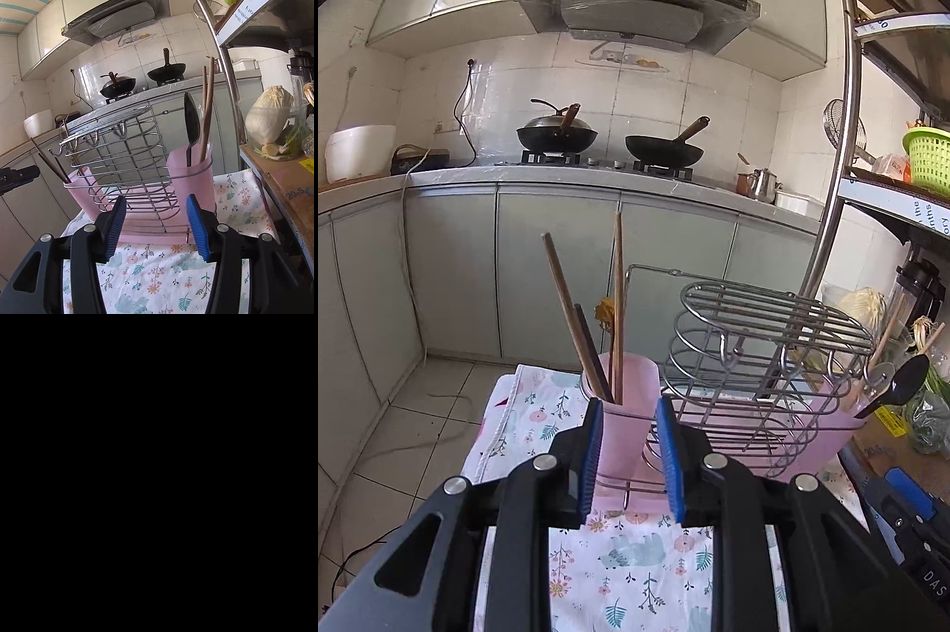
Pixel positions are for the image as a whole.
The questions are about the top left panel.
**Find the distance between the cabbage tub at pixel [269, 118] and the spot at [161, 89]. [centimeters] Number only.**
71.1

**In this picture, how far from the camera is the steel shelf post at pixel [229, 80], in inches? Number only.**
16.9

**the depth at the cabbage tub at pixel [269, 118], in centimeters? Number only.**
31.0

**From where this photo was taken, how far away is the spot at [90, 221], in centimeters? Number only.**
38.5

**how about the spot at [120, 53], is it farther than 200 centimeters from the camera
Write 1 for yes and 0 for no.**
0

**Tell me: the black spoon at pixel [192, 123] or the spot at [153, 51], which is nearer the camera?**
black spoon at pixel [192, 123]

